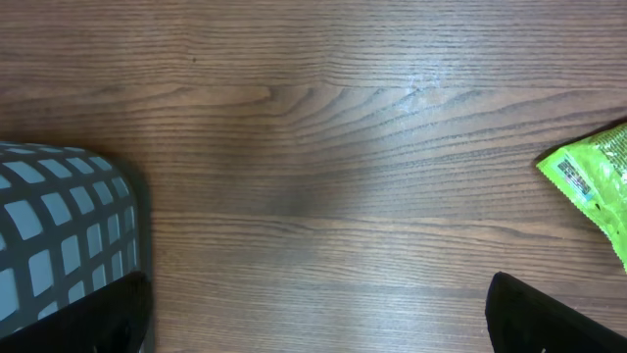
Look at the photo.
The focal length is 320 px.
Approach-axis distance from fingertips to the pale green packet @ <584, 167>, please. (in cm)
That'd be 16.6 cm.

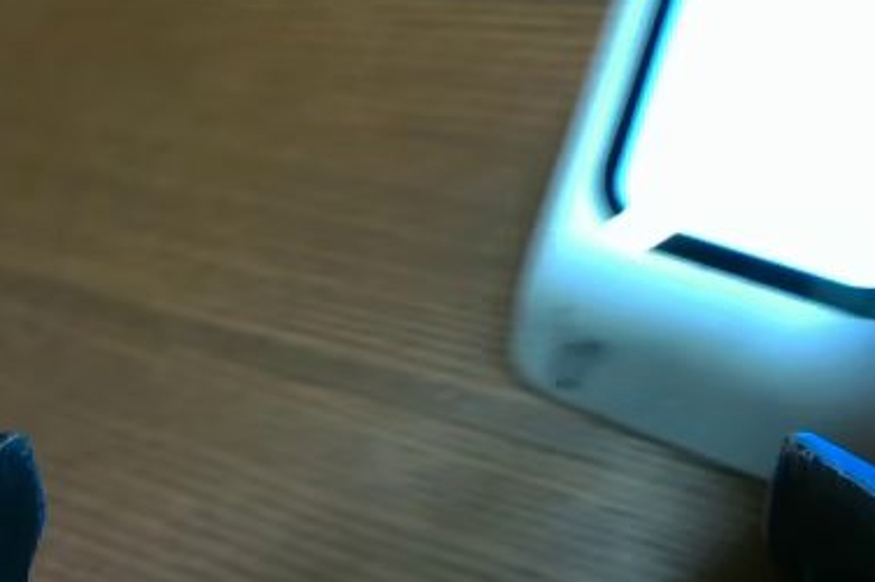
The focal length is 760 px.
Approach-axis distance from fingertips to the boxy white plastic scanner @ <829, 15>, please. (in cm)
That'd be 9.2 cm.

